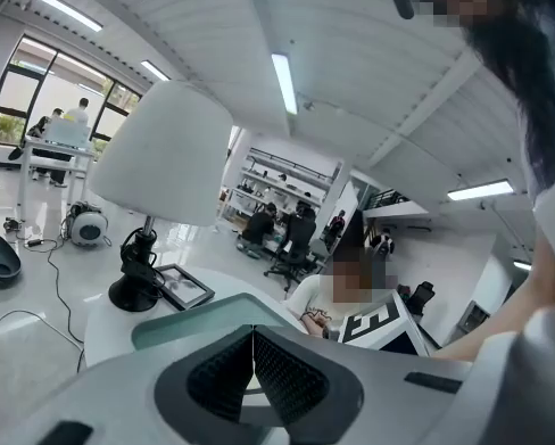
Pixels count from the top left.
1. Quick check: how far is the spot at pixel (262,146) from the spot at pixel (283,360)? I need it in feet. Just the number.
14.8
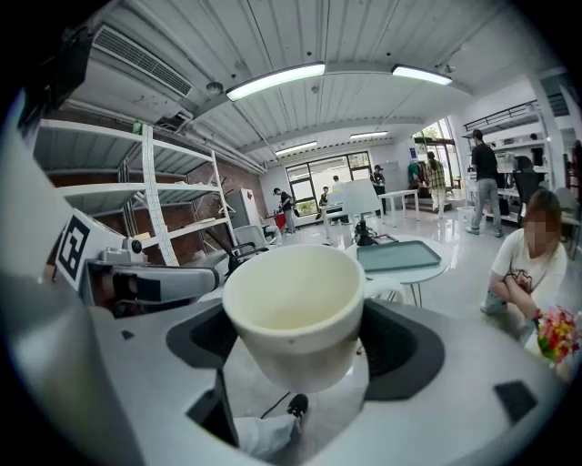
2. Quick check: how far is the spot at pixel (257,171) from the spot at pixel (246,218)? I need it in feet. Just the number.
9.5
